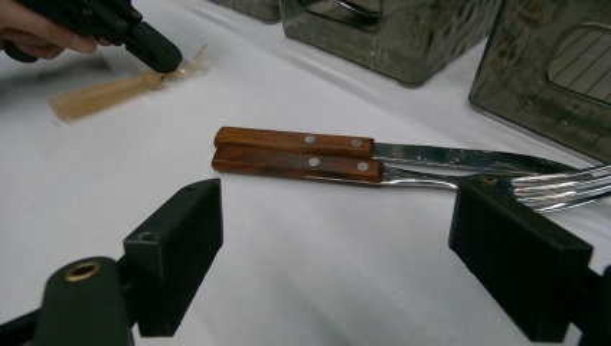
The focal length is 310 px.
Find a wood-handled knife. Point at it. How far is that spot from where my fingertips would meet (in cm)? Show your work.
Where the fingertips would meet: pixel (329, 191), depth ~ 11.2 cm
Wood-handled knife: pixel (296, 142), depth ~ 18.3 cm
Ahead = object depth - fingertip depth = 18.3 - 11.2 = 7.1 cm
Right of the fingertips ~ -1.4 cm
Down from the fingertips ~ -2.5 cm
Distance = sqrt(ahead**2 + right**2 + down**2) = sqrt(7.1**2 + (-1.4)**2 + (-2.5)**2) = 7.7 cm
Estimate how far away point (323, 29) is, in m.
0.25
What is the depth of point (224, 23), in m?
0.33
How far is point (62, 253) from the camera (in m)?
0.16
